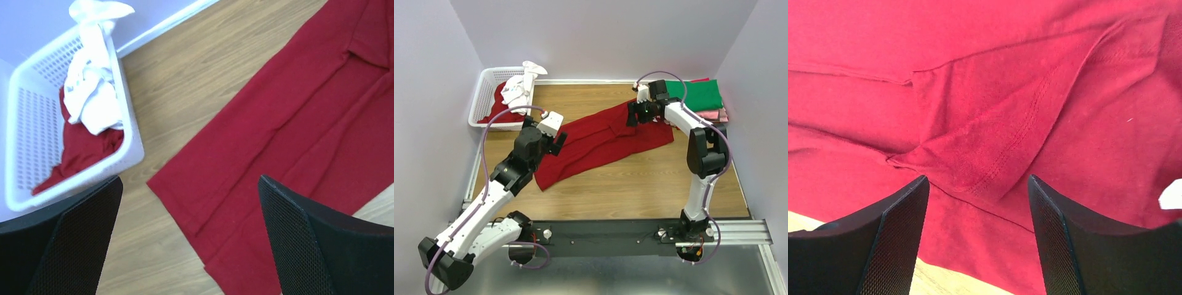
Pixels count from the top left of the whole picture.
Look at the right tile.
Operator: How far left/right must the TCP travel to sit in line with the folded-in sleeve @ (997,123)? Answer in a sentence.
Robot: It's 0.6 inches to the right.
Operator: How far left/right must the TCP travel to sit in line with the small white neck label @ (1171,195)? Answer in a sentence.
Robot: It's 5.3 inches to the right.
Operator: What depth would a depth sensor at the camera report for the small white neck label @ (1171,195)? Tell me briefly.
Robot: Roughly 6.6 inches.
